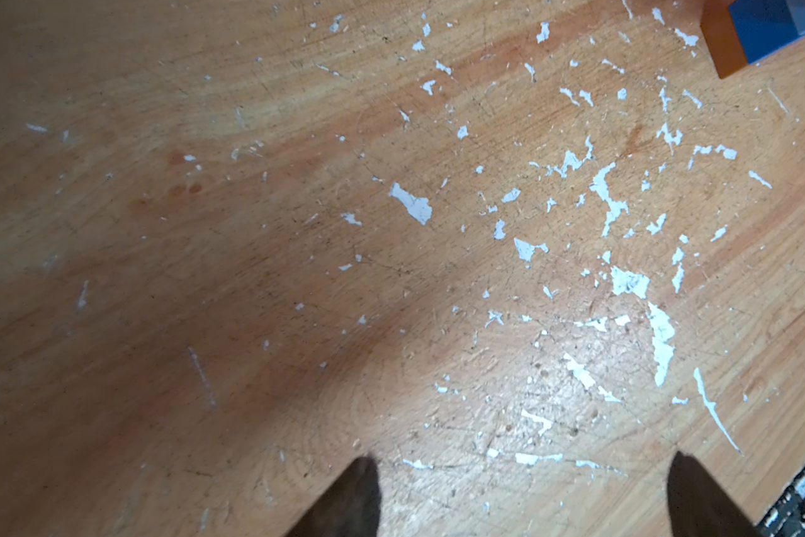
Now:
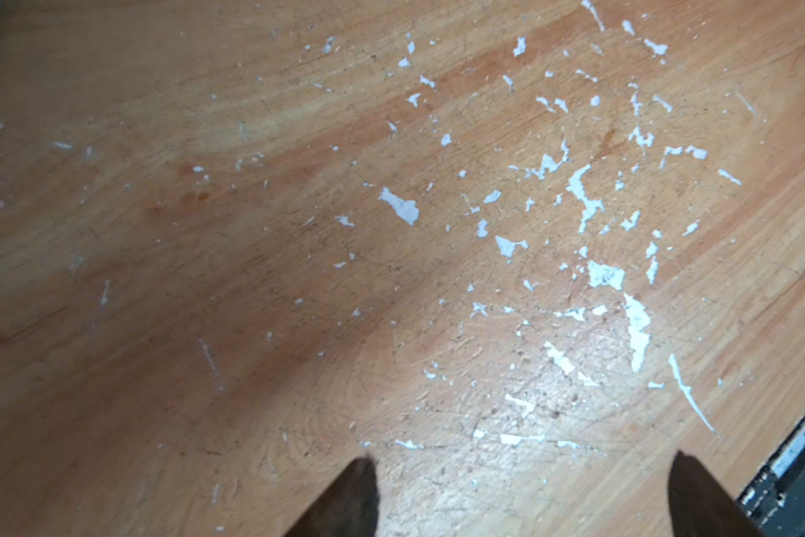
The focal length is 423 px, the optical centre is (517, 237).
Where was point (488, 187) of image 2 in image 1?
[507, 185]
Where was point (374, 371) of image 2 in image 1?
[380, 384]
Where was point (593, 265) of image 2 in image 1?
[616, 271]
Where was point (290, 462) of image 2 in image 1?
[288, 484]
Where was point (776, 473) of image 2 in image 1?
[800, 493]
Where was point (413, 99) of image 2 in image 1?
[428, 86]
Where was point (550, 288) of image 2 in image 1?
[571, 296]
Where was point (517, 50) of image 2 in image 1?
[541, 36]
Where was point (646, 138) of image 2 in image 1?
[674, 136]
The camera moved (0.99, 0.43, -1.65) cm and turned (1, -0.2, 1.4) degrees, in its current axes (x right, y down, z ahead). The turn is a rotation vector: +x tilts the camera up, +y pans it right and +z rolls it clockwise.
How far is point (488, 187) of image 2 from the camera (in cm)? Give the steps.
Same point in image 1: (507, 185)
Lens distortion: small
With the camera's turn undone = (507, 185) rotated by (-1, 0.2, -1.4) degrees = (507, 193)
Disparity in x = 507 - 488 = 19 px
Pixels from centre = 507 - 517 = -10 px
Depth = (focal length × move right - pixels from centre × move ahead) / disparity = (423 × 0.99 - (-10) × (-1.65)) / 19 = (418.77 - 16.5) / 19 = 402.27 / 19 = 21.2 cm
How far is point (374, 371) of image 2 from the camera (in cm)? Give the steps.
Same point in image 1: (380, 384)
Lens distortion: small, but non-square pixels can throw off triangulation
Estimated depth ≈ 18.4 cm
